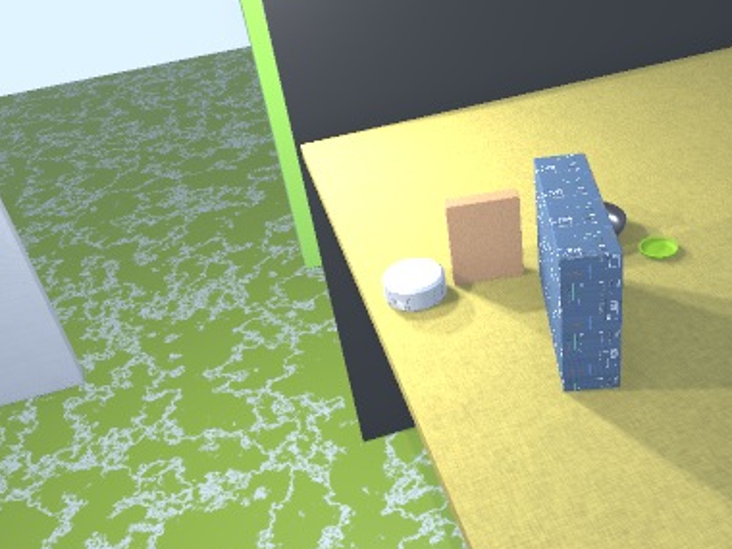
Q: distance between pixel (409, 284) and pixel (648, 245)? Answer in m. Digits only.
0.345
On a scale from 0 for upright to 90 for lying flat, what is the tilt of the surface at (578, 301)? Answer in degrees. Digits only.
0
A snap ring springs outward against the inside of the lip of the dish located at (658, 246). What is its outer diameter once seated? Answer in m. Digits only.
0.047
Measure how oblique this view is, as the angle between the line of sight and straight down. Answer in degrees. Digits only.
58
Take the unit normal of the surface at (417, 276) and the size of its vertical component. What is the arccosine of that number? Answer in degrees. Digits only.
0
